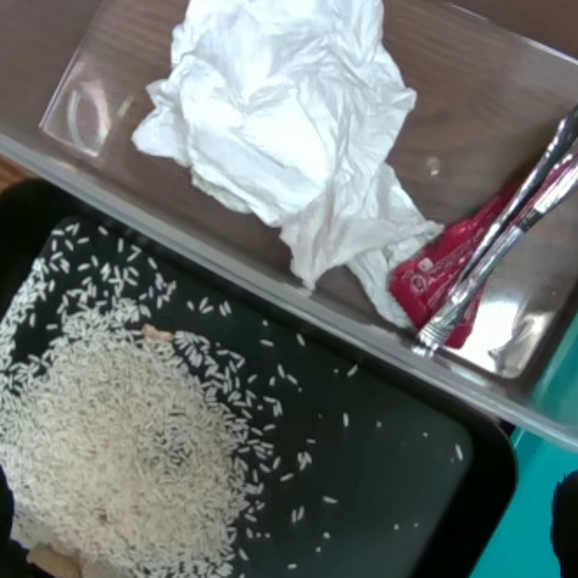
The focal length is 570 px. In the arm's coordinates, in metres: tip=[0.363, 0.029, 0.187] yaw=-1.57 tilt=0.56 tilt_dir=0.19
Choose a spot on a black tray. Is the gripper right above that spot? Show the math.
Black tray: pixel (410, 522)
Going straight down, the gripper lands at: (328, 399)
Gap right in the image ~ 0.041 m
Gap up in the image ~ -0.059 m
Image right, in the arm's axes = (cos(yaw), sin(yaw)) = (cos(-1.57), sin(-1.57)) = (0.001, -1.000)
Image up, in the arm's axes = (-sin(yaw), cos(yaw)) = (1.000, 0.001)
Move = gap right * image right + gap up * image up = 0.041 * (0.001, -1.000) + (-0.059) * (1.000, 0.001) = (-0.059, -0.041) m
Goal = tip + move = (0.363, 0.029) + (-0.059, -0.041) = (0.304, -0.012) m
Length of the move = sqrt((-0.059)**2 + (-0.041)**2) = 0.072 m
Lined up (within 0.02 m)? 0.072 >= 0.02, so no
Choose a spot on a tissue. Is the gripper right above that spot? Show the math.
Tissue: pixel (286, 100)
Going straight down, the gripper lands at: (328, 399)
Gap right in the image ~ -0.018 m
Gap up in the image ~ 0.141 m
Image right, in the arm's axes = (cos(yaw), sin(yaw)) = (cos(-1.57), sin(-1.57)) = (0.001, -1.000)
Image up, in the arm's axes = (-sin(yaw), cos(yaw)) = (1.000, 0.001)
Move = gap right * image right + gap up * image up = -0.018 * (0.001, -1.000) + 0.141 * (1.000, 0.001) = (0.141, 0.018) m
Goal = tip + move = (0.363, 0.029) + (0.141, 0.018) = (0.504, 0.047) m
Length of the move = sqrt(0.141**2 + 0.018**2) = 0.142 m
Lined up (within 0.02 m)? 0.142 >= 0.02, so no
